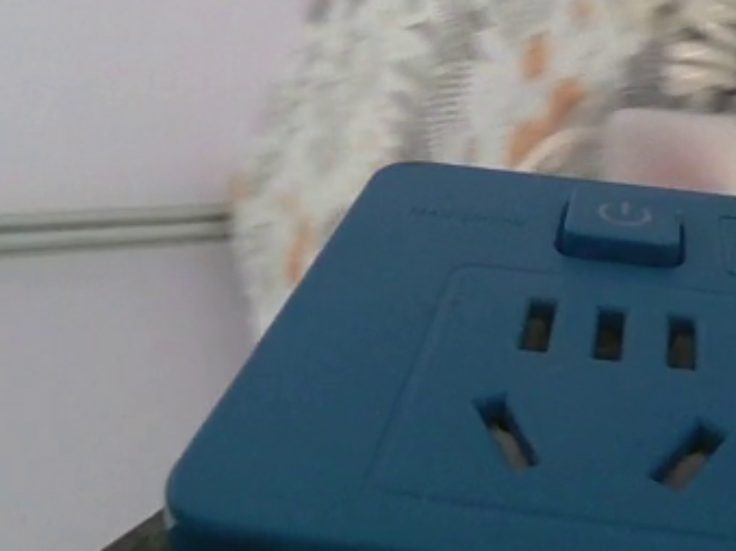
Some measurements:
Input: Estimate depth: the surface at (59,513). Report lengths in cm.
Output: roughly 85.0 centimeters
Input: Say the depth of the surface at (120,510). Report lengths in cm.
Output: roughly 86.5 centimeters
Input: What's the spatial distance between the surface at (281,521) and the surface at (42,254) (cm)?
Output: roughly 92.2 centimeters
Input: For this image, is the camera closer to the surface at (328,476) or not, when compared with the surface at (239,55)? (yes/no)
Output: yes
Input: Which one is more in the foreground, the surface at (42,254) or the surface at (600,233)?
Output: the surface at (600,233)
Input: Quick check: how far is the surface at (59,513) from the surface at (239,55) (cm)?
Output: roughly 40.3 centimeters
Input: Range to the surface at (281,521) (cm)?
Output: roughly 6.9 centimeters
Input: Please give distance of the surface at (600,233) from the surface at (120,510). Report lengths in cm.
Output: roughly 83.1 centimeters
